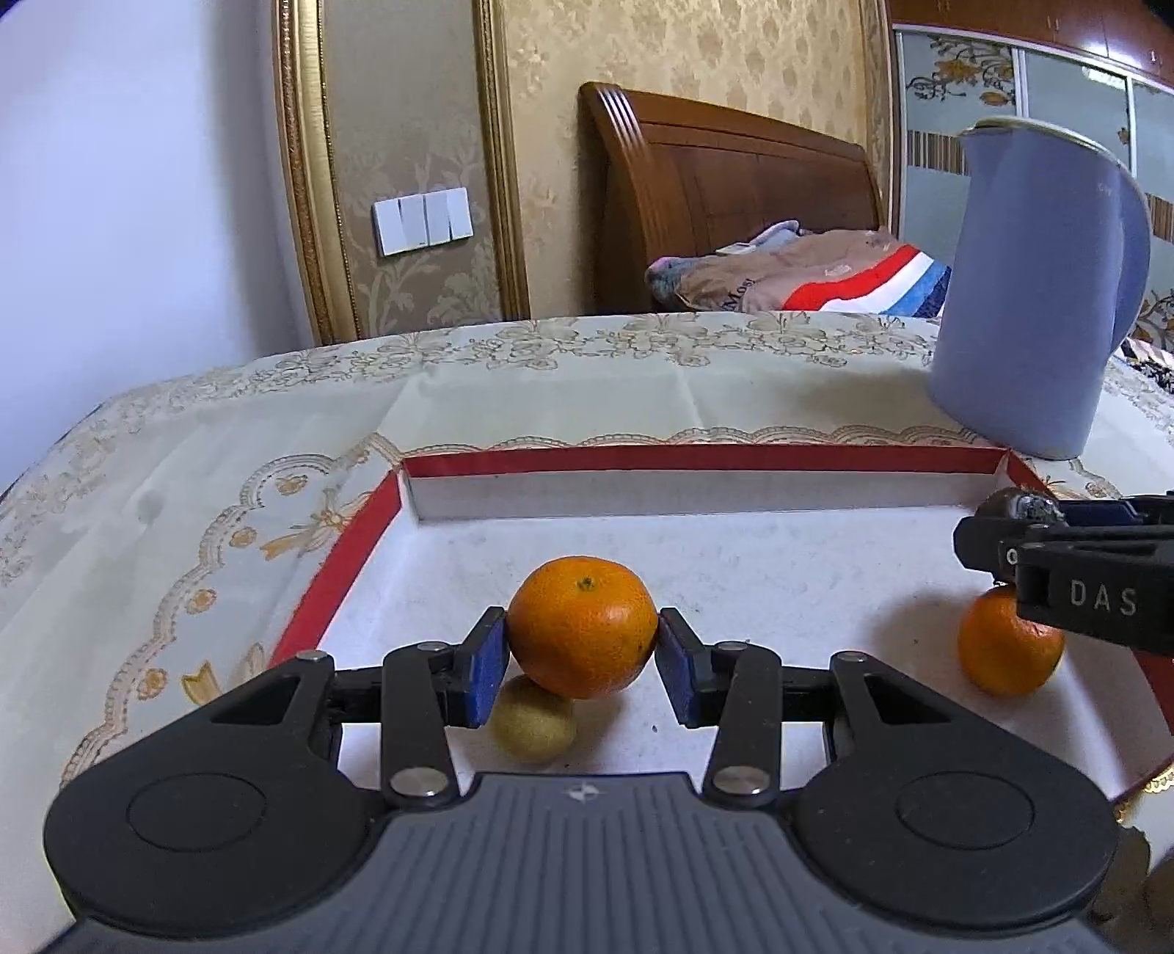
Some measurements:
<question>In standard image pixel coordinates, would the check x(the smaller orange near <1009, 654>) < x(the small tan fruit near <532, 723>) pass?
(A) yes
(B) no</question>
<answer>(B) no</answer>
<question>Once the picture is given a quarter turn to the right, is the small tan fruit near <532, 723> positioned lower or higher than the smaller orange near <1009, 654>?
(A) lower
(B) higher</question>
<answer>(B) higher</answer>
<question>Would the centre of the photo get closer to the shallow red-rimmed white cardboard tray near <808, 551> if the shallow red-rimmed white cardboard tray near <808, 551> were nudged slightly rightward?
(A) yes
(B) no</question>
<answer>(B) no</answer>
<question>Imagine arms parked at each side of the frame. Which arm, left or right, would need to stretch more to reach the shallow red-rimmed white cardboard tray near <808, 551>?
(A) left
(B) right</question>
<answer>(A) left</answer>
